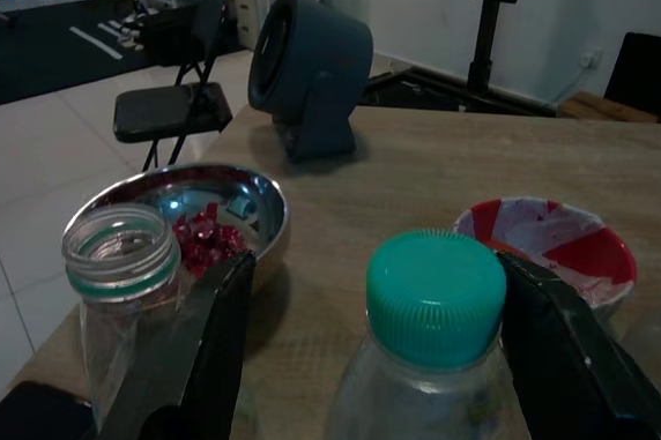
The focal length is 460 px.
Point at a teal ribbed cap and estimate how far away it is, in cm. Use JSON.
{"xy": [435, 281], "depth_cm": 9.0}
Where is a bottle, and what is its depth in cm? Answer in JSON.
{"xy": [424, 414], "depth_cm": 9.3}
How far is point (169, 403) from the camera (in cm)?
6.2
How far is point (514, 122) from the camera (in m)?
0.64
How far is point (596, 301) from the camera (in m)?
0.32
